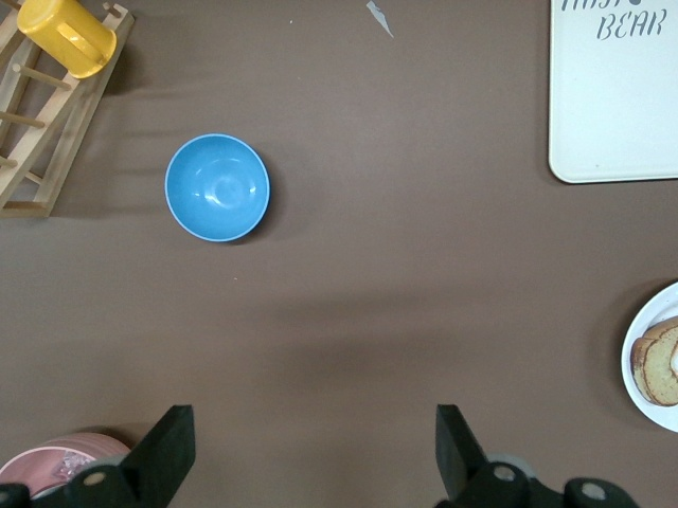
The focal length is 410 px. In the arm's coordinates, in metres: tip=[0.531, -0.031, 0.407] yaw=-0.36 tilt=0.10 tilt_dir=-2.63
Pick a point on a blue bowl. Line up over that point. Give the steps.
Blue bowl: at (217, 185)
Where the gripper would land: (353, 254)
Offset right in the image ≈ -0.182 m
Offset up in the image ≈ 0.099 m
Image right, in the arm's axes = (cos(yaw), sin(yaw)) = (cos(-0.36), sin(-0.36)) = (0.936, -0.352)
Image up, in the arm's axes = (-sin(yaw), cos(yaw)) = (0.352, 0.936)
Move = offset right × image right + offset up × image up = -0.182 × (0.936, -0.352) + 0.099 × (0.352, 0.936) = (-0.136, 0.157) m
Target = tip + move = (0.531, -0.031) + (-0.136, 0.157) = (0.395, 0.126) m
Distance to move = √((-0.136)² + 0.157²) = 0.208 m
Lined up to begin with (within 0.02 m)? 0.208 ≥ 0.02, so no
